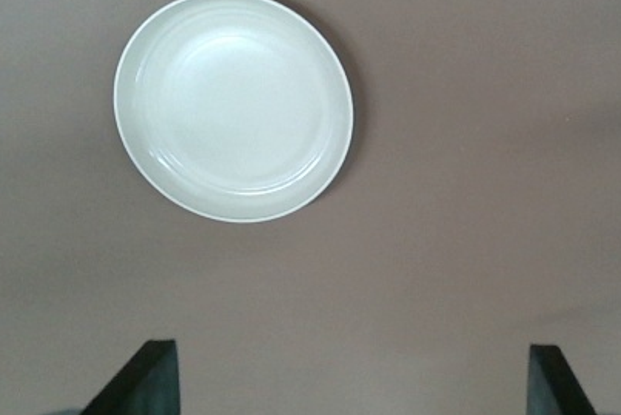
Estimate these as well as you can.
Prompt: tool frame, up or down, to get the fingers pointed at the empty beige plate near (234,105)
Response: Up

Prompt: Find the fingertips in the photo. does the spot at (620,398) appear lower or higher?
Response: Lower

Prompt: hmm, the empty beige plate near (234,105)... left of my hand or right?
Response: Left

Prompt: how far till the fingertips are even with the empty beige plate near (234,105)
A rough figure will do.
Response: 14 in

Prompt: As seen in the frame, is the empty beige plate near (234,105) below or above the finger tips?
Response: Above

